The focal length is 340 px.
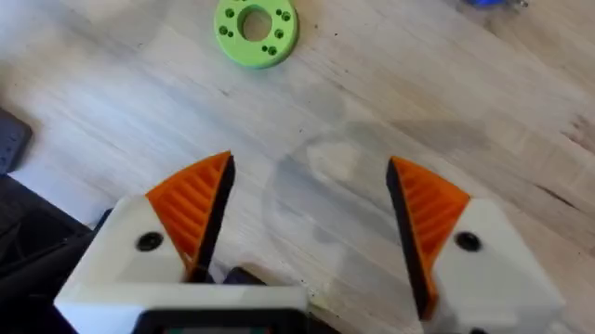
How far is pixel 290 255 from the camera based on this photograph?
0.410 metres

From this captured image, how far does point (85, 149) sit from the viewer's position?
416mm

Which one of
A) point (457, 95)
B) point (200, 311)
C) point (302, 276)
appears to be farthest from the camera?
point (302, 276)

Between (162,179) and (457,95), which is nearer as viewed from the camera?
(457,95)

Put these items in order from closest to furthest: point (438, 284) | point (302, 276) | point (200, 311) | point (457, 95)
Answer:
point (200, 311)
point (438, 284)
point (457, 95)
point (302, 276)

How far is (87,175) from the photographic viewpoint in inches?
16.53

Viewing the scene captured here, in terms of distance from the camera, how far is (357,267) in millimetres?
405

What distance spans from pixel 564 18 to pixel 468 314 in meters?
0.387

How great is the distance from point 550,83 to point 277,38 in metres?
0.296

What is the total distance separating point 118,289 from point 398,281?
0.355 metres

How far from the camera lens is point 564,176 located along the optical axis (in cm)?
37.4

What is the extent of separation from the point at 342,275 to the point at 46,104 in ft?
1.358

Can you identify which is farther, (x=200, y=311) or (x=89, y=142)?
(x=89, y=142)

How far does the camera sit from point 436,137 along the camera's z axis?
380mm

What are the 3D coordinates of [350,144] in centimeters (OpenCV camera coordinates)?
(5.6, -2.1, 38.8)

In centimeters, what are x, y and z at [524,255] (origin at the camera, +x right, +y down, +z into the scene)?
(8.3, 3.5, 12.7)

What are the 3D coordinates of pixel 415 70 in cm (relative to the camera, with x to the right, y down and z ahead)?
(12.4, -10.1, 37.4)

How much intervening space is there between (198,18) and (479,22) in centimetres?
30.7

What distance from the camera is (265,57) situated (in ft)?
1.197

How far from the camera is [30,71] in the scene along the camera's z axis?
1.342 feet

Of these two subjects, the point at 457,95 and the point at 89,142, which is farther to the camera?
the point at 89,142

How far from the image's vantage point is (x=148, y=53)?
39.5 cm

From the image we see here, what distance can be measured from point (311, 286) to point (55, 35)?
42.7 centimetres
